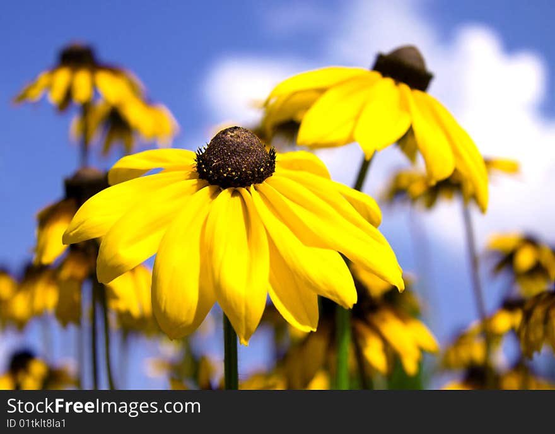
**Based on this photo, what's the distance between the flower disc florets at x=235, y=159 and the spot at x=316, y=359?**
roughly 12.2 centimetres

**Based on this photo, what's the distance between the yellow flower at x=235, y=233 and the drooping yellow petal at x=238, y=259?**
roughly 0.9 centimetres

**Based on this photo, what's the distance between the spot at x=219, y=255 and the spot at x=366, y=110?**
roughly 9.0 centimetres

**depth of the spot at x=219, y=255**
roughly 23.2 centimetres

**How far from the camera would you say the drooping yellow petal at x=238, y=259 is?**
roughly 23.3 centimetres

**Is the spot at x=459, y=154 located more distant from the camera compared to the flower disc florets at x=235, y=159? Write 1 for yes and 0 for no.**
1

